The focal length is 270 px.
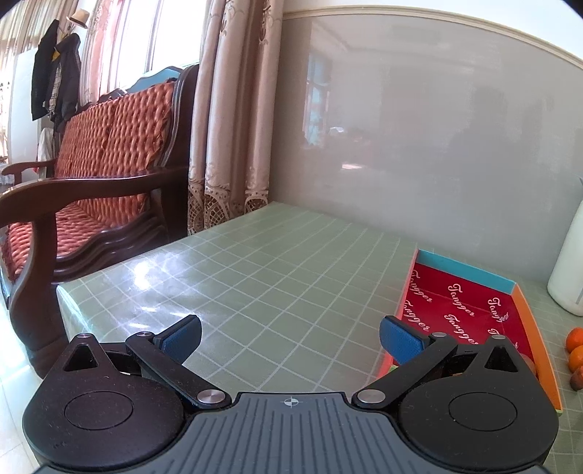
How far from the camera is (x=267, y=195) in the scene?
71.0 cm

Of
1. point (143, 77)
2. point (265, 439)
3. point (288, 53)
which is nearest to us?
point (265, 439)

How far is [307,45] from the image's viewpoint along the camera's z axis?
579mm

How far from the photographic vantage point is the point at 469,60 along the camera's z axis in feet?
1.316

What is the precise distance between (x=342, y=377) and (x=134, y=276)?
10.67 inches

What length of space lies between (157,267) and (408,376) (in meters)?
0.341

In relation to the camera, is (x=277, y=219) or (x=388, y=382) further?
(x=277, y=219)

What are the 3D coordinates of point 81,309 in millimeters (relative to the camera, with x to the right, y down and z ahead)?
(-235, 77, 229)

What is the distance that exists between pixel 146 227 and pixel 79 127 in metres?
1.071

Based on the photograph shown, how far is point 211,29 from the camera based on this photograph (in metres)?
0.514

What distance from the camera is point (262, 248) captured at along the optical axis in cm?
42.6

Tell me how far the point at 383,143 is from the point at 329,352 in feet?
1.592

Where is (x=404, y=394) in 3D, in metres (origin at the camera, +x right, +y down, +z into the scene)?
(0.030, 0.042, 0.060)

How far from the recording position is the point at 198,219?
0.675 meters

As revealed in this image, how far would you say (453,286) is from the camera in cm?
33.3

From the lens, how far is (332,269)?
38.9 centimetres

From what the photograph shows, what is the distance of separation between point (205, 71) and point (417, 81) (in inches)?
19.23

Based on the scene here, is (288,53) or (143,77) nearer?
(288,53)

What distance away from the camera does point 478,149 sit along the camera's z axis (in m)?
0.454

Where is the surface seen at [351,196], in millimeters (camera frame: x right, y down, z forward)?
(142, -96, 633)

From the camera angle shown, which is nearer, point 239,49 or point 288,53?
point 239,49

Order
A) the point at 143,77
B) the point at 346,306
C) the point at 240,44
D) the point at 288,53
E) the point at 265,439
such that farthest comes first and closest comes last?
the point at 143,77 → the point at 288,53 → the point at 240,44 → the point at 346,306 → the point at 265,439

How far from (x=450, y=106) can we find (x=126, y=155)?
0.946 metres
